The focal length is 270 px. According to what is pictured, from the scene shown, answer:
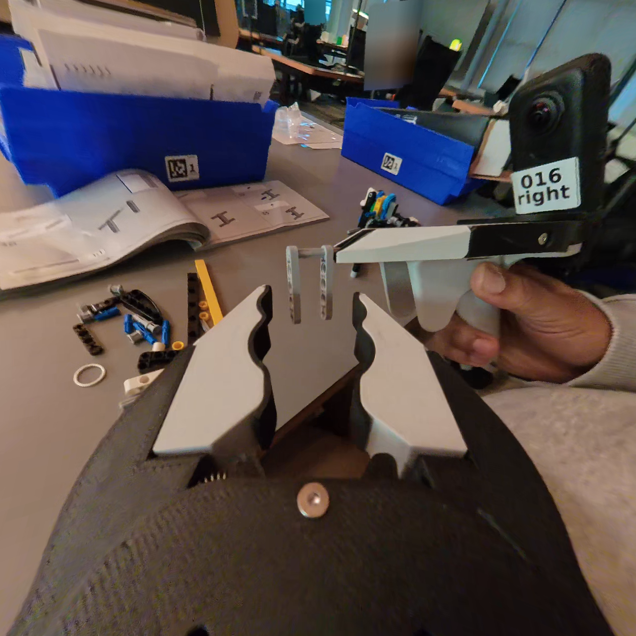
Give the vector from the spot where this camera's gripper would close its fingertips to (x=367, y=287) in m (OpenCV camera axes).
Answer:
(0.054, -0.020, 0.143)

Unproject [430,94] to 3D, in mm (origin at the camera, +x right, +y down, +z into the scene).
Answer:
(907, -1802, 2152)

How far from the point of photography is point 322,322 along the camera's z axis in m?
0.247

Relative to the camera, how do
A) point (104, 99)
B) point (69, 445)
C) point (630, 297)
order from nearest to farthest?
point (69, 445)
point (630, 297)
point (104, 99)

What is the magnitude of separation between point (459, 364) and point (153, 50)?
38.4cm

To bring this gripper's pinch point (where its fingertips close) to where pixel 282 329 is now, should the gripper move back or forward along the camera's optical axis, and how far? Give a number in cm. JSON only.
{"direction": "forward", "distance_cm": 7.9}

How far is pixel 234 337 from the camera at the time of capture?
0.098 metres

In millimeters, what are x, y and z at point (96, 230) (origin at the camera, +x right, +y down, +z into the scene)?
(-206, -82, 249)

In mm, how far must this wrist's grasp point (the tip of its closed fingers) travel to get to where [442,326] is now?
76

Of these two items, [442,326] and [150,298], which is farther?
[150,298]

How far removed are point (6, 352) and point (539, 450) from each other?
1.047ft

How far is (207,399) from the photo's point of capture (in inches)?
2.91

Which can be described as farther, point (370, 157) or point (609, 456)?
point (370, 157)

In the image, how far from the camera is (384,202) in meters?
0.335

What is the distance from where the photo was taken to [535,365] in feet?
0.580

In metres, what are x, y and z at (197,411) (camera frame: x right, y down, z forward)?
(-0.032, 0.025, 0.071)

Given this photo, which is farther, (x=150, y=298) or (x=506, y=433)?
(x=150, y=298)

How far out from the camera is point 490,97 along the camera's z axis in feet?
5.288

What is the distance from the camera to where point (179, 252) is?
273 millimetres

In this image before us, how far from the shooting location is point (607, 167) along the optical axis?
118.0cm

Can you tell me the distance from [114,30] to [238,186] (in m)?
0.178

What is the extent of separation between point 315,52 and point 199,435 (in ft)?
9.665

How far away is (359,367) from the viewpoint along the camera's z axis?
23.0 centimetres

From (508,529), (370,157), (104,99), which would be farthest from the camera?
(370,157)

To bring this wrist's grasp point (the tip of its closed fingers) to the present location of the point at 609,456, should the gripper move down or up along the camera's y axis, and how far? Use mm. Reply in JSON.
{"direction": "down", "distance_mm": 78}

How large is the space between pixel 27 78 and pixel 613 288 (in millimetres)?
2669

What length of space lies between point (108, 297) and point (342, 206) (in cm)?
33.9
